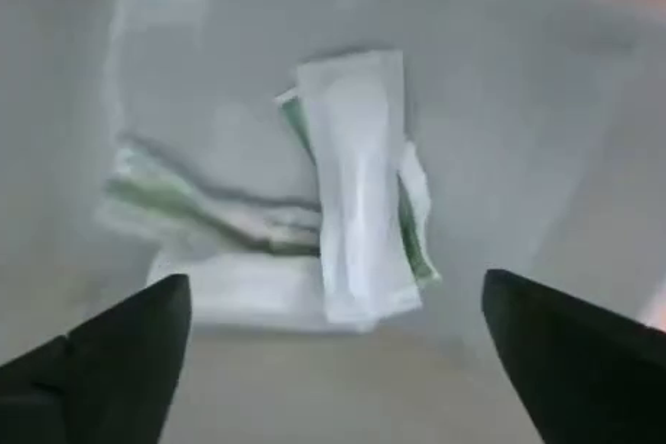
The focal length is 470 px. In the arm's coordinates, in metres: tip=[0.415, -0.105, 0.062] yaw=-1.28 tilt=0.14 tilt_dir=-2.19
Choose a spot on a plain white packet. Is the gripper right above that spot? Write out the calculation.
Plain white packet: pixel (349, 85)
Going straight down, the gripper lands at: (307, 189)
Error right in the picture ≈ 0.013 m
Error up in the picture ≈ 0.035 m
Picture right, in the arm's axes = (cos(yaw), sin(yaw)) = (cos(-1.28), sin(-1.28)) = (0.287, -0.958)
Picture up, in the arm's axes = (-sin(yaw), cos(yaw)) = (0.958, 0.287)
Move = error right × picture right + error up × picture up = 0.013 × (0.287, -0.958) + 0.035 × (0.958, 0.287) = (0.037, -0.002) m
Goal = tip + move = (0.415, -0.105) + (0.037, -0.002) = (0.452, -0.107) m
Length of the move = √(0.037² + (-0.002)²) = 0.037 m
Lined up (within 0.02 m)? 0.037 ≥ 0.02, so no
